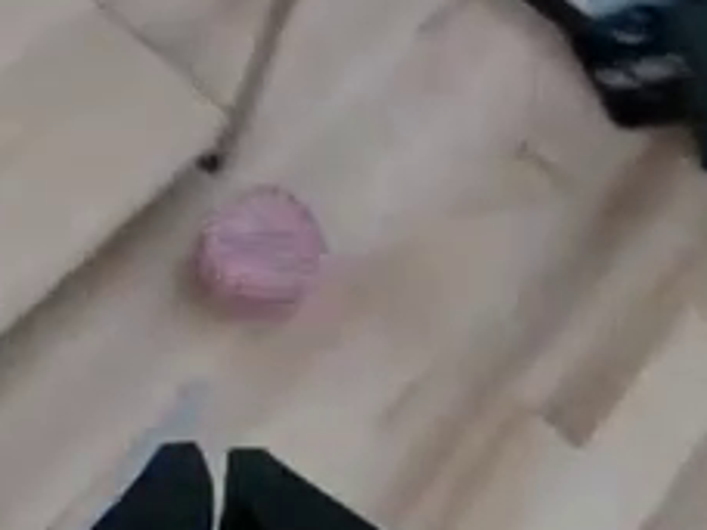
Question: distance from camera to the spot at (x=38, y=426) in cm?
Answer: 48.6 cm from the camera.

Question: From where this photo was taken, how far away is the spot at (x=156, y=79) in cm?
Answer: 55.0 cm.

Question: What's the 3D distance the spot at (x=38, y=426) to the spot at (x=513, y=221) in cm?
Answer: Just about 30.7 cm.

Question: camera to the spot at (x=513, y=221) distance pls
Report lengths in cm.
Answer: Its depth is about 63.2 cm.

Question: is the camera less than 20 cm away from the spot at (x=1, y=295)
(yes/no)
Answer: no

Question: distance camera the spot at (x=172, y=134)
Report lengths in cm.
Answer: Roughly 53.8 cm from the viewpoint.

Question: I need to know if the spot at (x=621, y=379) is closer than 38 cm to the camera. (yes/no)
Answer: no

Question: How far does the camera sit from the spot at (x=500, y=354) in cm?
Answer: Looks like 58.9 cm.

